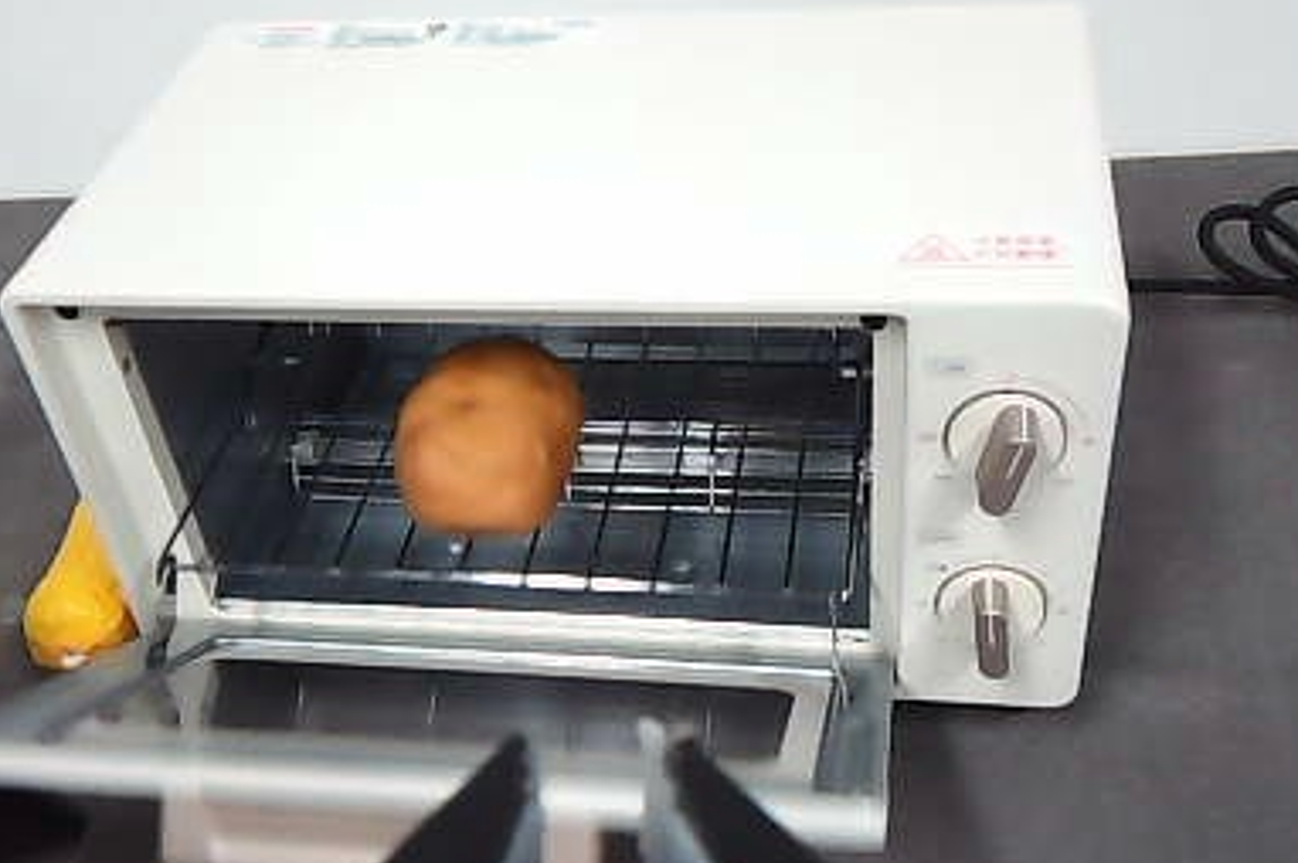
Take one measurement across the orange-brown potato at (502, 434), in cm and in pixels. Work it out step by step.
Real span ≈ 6.3 cm
Edge pixels: (399, 434), (579, 434)
Apparent span = 579 - 399 = 180 px
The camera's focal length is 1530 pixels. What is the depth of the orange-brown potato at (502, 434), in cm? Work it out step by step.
Distance from the camera = focal length * real span / apparent span = 1530 * 6.3 / 180 = 53.5 cm
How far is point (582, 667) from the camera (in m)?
0.584
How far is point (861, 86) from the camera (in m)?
0.563
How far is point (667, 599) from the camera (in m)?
0.569
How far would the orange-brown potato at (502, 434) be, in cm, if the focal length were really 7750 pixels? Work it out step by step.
Distance from the camera = focal length * real span / apparent span = 7750 * 6.3 / 180 = 271.2 cm
